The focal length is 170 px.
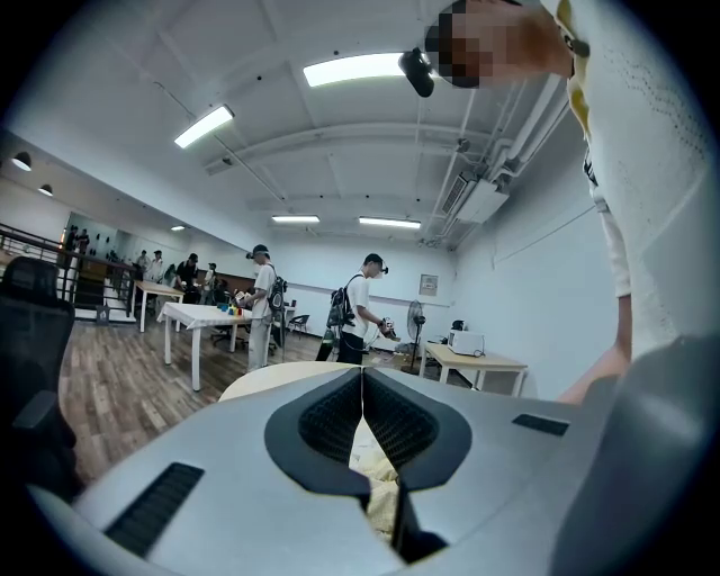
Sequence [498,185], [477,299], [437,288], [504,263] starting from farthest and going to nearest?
[437,288] → [477,299] → [504,263] → [498,185]

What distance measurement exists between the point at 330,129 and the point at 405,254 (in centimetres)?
407.1

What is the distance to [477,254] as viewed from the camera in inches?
140.84

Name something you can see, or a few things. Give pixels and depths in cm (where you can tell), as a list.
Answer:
- dark railing (28, 237)
- white table (208, 318): 157.1 cm
- walls (529, 249)
- fan (415, 325): 382.2 cm

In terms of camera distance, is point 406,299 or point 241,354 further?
point 406,299

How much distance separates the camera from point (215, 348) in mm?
2671

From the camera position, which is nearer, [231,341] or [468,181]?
[468,181]

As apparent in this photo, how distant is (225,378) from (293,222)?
16.931ft

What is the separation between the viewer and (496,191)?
2.040 metres

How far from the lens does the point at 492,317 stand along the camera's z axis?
271.8 cm

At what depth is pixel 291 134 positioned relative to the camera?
2.319 metres

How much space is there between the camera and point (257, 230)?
5.453 m

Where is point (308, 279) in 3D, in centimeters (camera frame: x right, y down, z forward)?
(-186.5, -18.1, 591.8)

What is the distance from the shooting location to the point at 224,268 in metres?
5.571

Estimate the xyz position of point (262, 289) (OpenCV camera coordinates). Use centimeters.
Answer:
(-118.6, 6.2, 188.7)

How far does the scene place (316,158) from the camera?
116.71 inches

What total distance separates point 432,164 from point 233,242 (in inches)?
228.78

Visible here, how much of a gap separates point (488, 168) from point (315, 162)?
127.04 inches
